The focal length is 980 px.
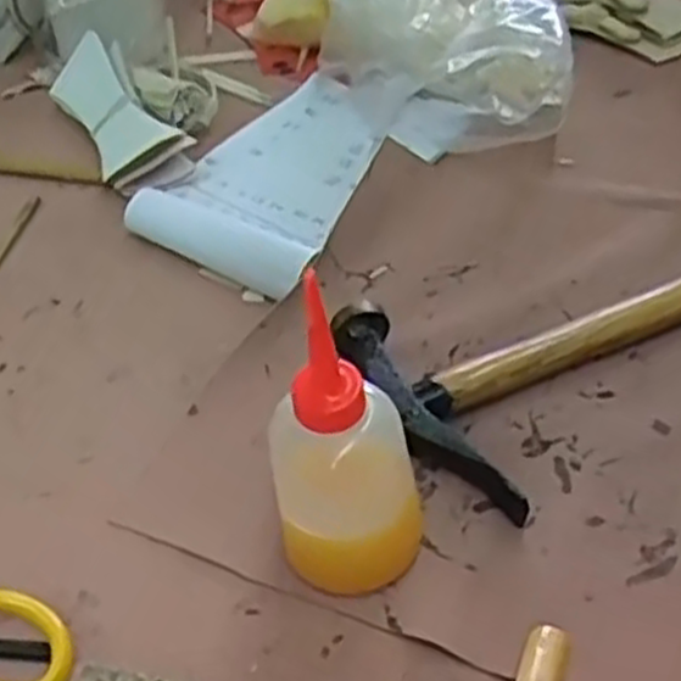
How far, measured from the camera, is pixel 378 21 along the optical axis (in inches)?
27.04

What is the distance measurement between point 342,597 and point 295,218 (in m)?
0.269

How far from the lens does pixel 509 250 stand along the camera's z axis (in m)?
0.606

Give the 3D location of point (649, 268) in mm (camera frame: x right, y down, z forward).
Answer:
(187, -43, 585)

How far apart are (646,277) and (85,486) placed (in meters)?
0.344

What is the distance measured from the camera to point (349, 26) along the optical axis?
2.283 feet

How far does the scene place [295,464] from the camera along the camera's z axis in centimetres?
42.0

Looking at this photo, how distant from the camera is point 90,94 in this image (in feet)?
2.349

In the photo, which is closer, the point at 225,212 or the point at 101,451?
the point at 101,451

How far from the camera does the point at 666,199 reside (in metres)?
0.625

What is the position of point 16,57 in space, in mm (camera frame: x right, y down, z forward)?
(-265, -231, 808)

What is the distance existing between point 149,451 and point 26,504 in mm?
68

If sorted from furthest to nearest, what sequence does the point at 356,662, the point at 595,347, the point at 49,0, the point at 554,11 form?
1. the point at 49,0
2. the point at 554,11
3. the point at 595,347
4. the point at 356,662

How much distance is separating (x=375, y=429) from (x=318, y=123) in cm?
34.9

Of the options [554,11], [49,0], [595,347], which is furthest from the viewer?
[49,0]

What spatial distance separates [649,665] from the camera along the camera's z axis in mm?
409

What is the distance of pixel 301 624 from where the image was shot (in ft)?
1.463

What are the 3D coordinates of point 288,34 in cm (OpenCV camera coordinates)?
(-4.0, -23.5, 75.5)

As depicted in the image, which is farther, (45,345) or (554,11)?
(554,11)

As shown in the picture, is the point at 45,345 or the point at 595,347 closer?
the point at 595,347

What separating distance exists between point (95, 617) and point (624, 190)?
414 millimetres

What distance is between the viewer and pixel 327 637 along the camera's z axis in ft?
1.445

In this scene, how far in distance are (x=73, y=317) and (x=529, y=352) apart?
0.278 metres
